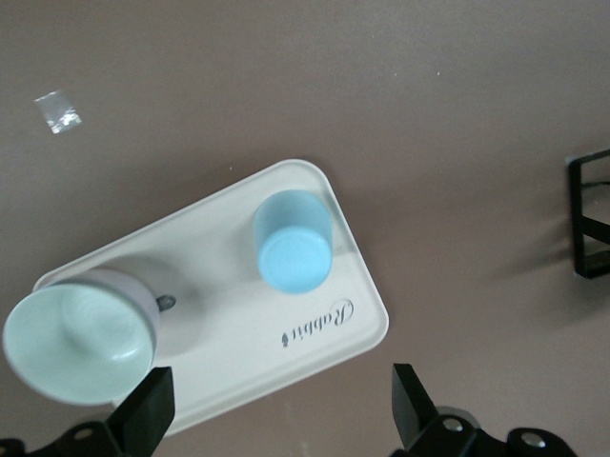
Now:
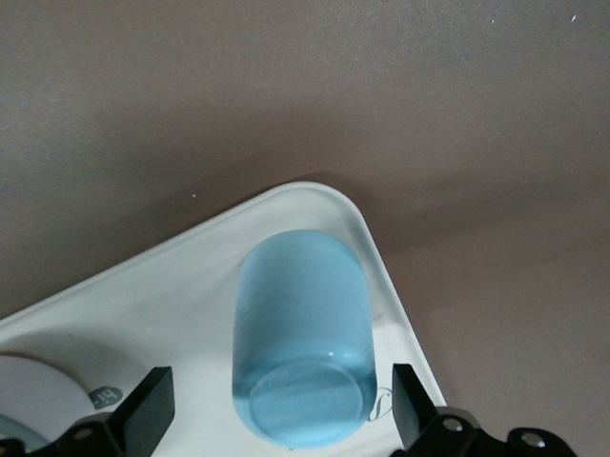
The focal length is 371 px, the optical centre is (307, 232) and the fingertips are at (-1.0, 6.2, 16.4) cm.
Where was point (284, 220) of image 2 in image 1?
[283, 183]
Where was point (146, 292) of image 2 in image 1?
[197, 229]
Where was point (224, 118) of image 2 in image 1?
[250, 124]
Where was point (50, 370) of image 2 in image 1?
[133, 280]
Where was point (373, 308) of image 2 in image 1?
[336, 240]
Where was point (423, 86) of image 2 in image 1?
[361, 107]
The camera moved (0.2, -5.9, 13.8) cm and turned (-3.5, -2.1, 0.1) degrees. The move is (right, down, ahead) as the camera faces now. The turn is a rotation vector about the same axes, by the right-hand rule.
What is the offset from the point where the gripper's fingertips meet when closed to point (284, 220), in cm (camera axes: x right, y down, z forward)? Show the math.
Same point in image 1: (283, 183)
Lens distortion: small
Corrected for the turn = (283, 183) rotated by (3.5, 2.1, -0.1) degrees = (296, 160)
Parallax in y = 160 - 220 = -60 px
Pixels from centre = 160 - 232 = -72 px
Depth = (focal length * move down - pixels from centre * move ahead) / parallax = (371 * (-5.9) - (-72) * 13.8) / (-60) = (-2188.9 - (-993.6)) / (-60) = -1195.3 / (-60) = 19.9 cm
Right of the camera = (x - centre x) * depth / focal length = (284 - 307) * 19.9 / 371 = -1.2 cm
Down from the camera = (y - centre y) * depth / focal length = (220 - 232) * 19.9 / 371 = -0.6 cm
Offset = (right, down, depth) - fingertips = (-1.2, -0.6, 19.9) - (-1.0, 6.2, 16.4) = (-0.2, -6.8, 3.5) cm
Between the fingers? no
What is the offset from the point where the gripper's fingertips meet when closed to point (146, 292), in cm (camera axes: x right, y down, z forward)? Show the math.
Same point in image 1: (197, 229)
Lens distortion: small
Corrected for the turn = (197, 229) rotated by (3.5, 2.1, -0.1) degrees = (211, 207)
Parallax in y = 207 - 292 = -85 px
Pixels from centre = 207 - 232 = -25 px
Depth = (focal length * move down - pixels from centre * move ahead) / parallax = (371 * (-5.9) - (-25) * 13.8) / (-85) = (-2188.9 - (-345)) / (-85) = -1843.9 / (-85) = 21.7 cm
Right of the camera = (x - centre x) * depth / focal length = (146 - 307) * 21.7 / 371 = -9.4 cm
Down from the camera = (y - centre y) * depth / focal length = (292 - 232) * 21.7 / 371 = 3.5 cm
Offset = (right, down, depth) - fingertips = (-9.4, 3.5, 21.7) - (-1.0, 6.2, 16.4) = (-8.4, -2.7, 5.3) cm
Between the fingers? no
